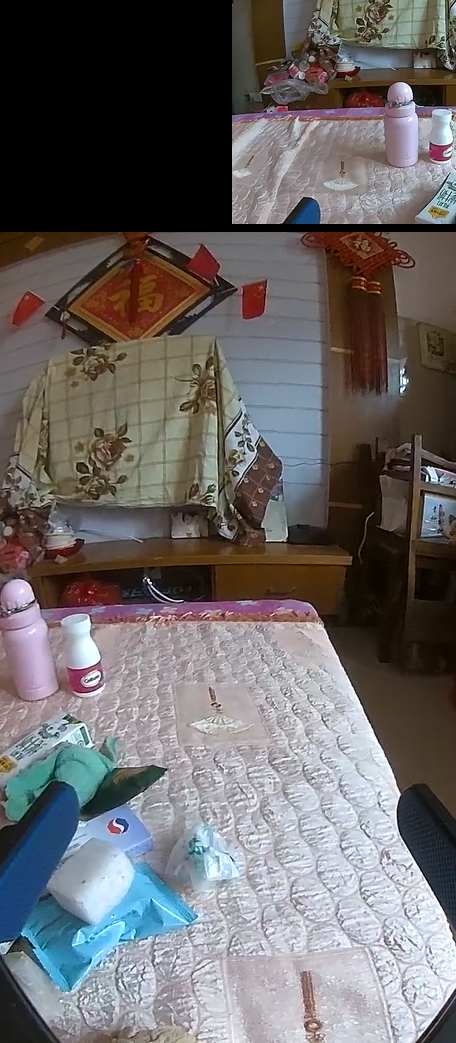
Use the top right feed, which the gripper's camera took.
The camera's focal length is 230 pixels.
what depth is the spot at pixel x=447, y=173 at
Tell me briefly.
The range from the camera to the spot at pixel x=447, y=173 is 40.0 centimeters.

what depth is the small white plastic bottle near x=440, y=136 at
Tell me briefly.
The range from the camera to the small white plastic bottle near x=440, y=136 is 42.0 centimeters.

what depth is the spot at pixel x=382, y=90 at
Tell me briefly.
The range from the camera to the spot at pixel x=382, y=90 is 156.7 centimeters.

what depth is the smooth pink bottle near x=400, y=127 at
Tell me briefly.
The range from the camera to the smooth pink bottle near x=400, y=127 is 42.1 centimeters.

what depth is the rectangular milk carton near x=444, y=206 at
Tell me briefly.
The range from the camera to the rectangular milk carton near x=444, y=206 is 27.4 centimeters.

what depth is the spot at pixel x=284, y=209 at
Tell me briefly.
The range from the camera to the spot at pixel x=284, y=209 is 38.3 centimeters.

